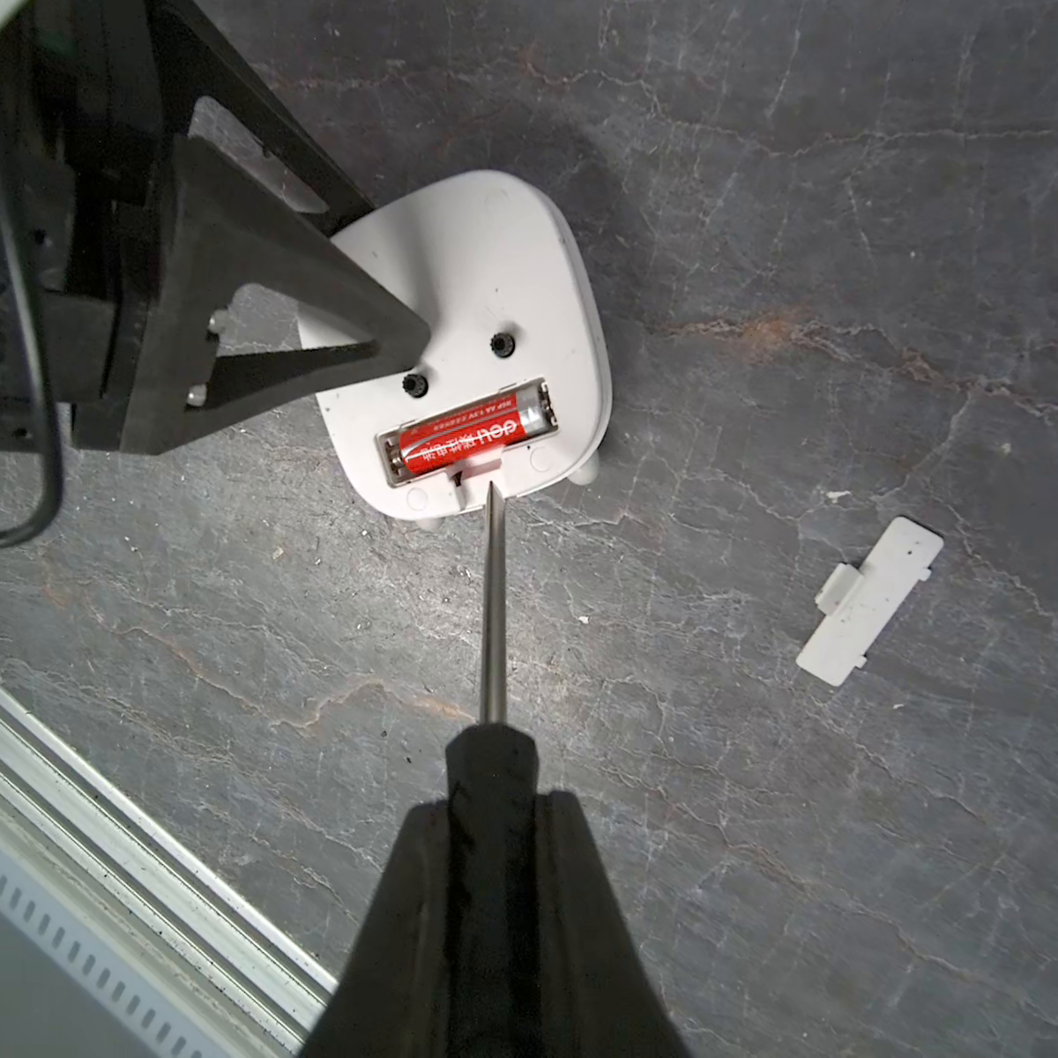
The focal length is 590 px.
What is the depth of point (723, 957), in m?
0.239
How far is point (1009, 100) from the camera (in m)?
0.167
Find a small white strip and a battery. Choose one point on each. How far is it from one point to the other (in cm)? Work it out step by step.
Small white strip: at (862, 597), depth: about 19.9 cm
Battery: at (510, 416), depth: about 18.5 cm
Difference in the image plane: about 13.1 cm
Depth difference = 19.9 - 18.5 = 1.4 cm
Distance = sqrt(difference in the image plane^2 + depth difference^2) = sqrt(13.1^2 + 1.4^2) = 13.2 cm
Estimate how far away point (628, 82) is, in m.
0.188
